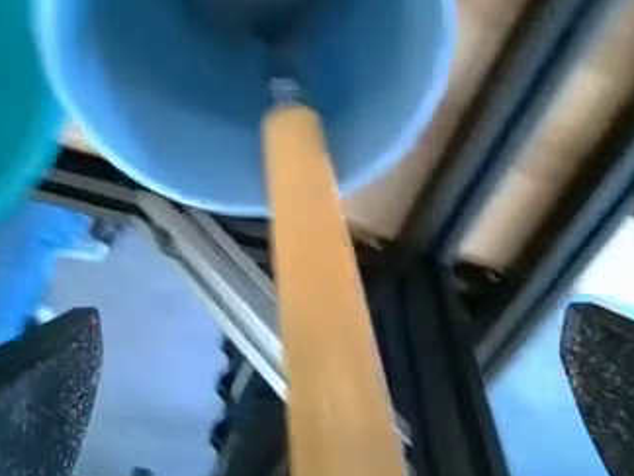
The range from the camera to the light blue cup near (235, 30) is 0.189 meters.
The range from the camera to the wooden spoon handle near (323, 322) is 0.115 meters.
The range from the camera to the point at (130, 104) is 0.140 meters.
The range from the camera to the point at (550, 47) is 0.211 meters.
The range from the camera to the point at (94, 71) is 0.130 meters.
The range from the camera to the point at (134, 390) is 1.524 meters.
